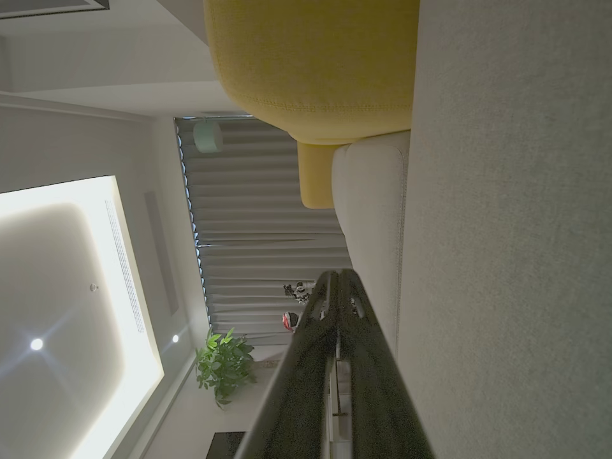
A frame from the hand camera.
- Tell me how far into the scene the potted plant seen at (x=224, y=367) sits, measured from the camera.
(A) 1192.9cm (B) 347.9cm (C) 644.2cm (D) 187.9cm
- B
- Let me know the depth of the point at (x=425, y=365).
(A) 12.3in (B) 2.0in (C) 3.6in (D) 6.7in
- A
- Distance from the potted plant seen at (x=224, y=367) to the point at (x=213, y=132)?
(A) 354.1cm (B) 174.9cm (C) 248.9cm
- C
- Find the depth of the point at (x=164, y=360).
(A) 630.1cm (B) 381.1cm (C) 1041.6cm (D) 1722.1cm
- B
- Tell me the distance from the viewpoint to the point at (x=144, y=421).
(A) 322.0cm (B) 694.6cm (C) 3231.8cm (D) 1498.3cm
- A
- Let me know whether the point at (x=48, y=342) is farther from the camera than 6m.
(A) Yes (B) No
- B
